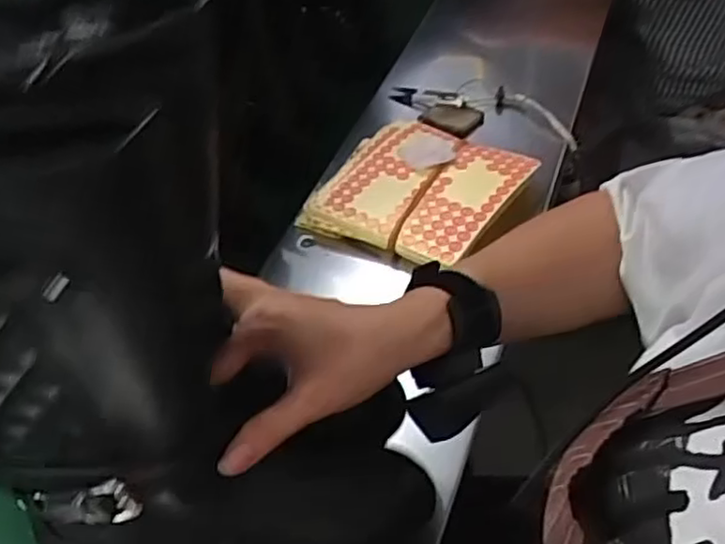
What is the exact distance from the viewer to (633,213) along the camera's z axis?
46.0 cm

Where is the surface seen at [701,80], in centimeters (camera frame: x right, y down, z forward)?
(53.7, -30.4, 111.5)

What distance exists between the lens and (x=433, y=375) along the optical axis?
42.4 cm

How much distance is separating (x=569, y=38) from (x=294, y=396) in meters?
1.139

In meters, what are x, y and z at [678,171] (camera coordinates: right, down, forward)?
(0.200, -0.064, 0.445)

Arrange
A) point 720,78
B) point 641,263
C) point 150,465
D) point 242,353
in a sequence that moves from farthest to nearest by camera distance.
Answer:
point 720,78, point 641,263, point 242,353, point 150,465

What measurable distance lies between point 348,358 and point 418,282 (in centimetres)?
7.6

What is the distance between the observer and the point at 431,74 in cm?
177.3

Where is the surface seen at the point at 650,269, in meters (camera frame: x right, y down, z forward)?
(0.179, -0.001, 0.437)

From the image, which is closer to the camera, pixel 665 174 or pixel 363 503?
pixel 363 503

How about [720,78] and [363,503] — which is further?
[720,78]

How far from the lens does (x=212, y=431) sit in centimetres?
37.1

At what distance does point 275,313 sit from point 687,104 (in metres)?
0.996

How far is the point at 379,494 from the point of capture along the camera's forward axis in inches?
16.20

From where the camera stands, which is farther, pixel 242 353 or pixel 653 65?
pixel 653 65

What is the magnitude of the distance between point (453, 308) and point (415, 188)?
1.000 feet

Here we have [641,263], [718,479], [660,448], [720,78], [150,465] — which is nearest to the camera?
[718,479]

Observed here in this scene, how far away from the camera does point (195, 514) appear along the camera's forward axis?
0.372 metres

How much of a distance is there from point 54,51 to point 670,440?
1.027ft

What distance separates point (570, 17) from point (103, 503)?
1.182 m

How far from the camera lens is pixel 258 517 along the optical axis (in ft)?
1.269

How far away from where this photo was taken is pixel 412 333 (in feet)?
1.278

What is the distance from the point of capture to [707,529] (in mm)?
253
